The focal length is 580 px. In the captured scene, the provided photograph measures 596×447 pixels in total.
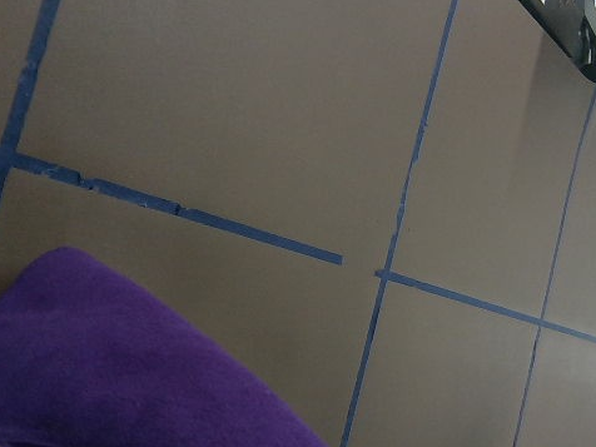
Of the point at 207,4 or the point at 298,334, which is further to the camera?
the point at 298,334

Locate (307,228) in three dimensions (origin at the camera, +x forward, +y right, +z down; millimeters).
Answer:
(556, 9, 5)

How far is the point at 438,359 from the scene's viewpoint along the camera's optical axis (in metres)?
0.723

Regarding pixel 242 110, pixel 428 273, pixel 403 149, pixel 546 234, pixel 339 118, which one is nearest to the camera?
pixel 242 110

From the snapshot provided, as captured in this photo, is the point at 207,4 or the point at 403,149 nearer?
the point at 207,4

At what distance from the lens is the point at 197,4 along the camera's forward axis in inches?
18.00

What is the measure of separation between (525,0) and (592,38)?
29.3 centimetres

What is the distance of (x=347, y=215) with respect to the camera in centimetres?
59.0

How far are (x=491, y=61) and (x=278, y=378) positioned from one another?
480mm

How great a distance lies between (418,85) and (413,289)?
23.3 centimetres

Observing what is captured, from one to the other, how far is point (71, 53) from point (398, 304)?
42.5 centimetres

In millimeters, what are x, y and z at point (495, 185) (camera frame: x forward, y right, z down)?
(771, 265, -51)

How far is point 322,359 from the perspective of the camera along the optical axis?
58.5 cm

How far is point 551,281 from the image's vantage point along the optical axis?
3.006 ft

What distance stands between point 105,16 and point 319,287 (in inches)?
11.95

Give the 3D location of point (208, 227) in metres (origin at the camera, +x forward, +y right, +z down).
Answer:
(0.483, -0.073, 0.003)

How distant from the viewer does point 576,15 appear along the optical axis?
967 millimetres

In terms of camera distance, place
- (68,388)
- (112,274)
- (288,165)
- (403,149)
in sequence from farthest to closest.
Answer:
(403,149)
(288,165)
(112,274)
(68,388)

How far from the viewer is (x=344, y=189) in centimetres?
58.4

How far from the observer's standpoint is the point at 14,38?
1.235 ft

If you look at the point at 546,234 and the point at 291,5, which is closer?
the point at 291,5

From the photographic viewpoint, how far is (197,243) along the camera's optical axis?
18.80 inches

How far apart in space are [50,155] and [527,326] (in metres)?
0.732
